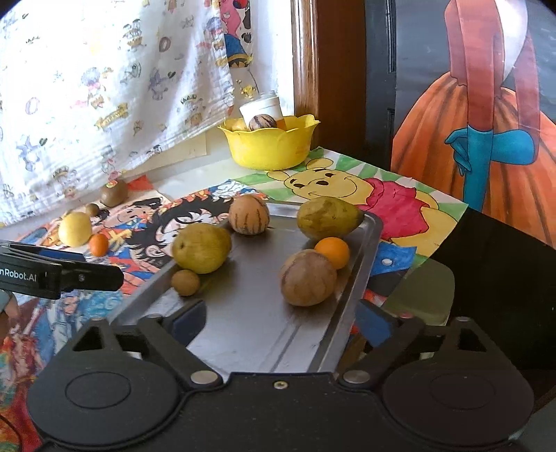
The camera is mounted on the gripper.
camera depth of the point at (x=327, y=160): 553 mm
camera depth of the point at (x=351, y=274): 240 mm
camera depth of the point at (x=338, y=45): 505 mm
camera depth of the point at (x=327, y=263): 213 mm
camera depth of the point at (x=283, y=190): 442 mm
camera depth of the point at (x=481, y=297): 578 mm
